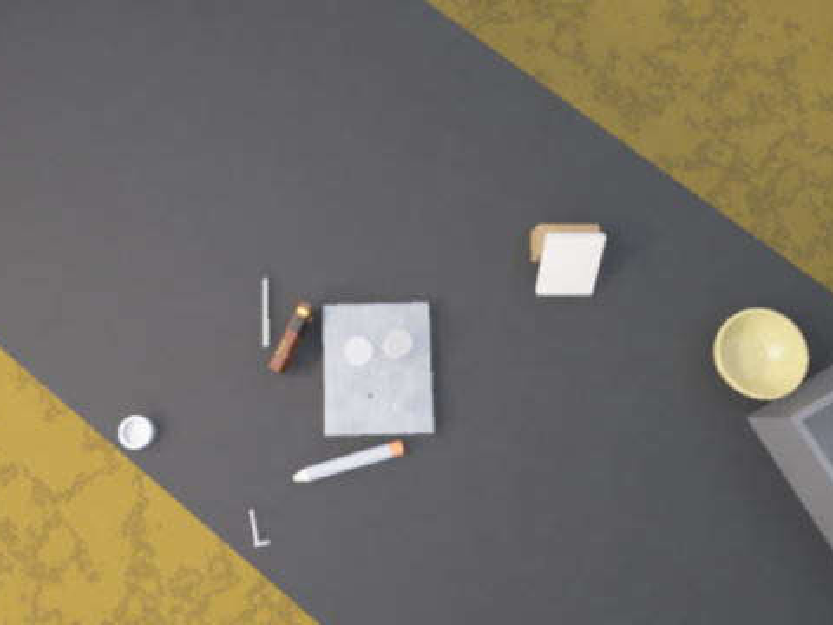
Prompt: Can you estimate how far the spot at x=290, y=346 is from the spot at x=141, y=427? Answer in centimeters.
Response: 19.6 cm

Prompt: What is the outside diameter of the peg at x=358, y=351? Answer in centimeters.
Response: 3.2 cm

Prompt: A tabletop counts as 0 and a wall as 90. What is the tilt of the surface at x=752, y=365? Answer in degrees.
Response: 0°

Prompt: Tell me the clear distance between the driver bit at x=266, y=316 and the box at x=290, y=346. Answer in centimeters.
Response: 1.7 cm

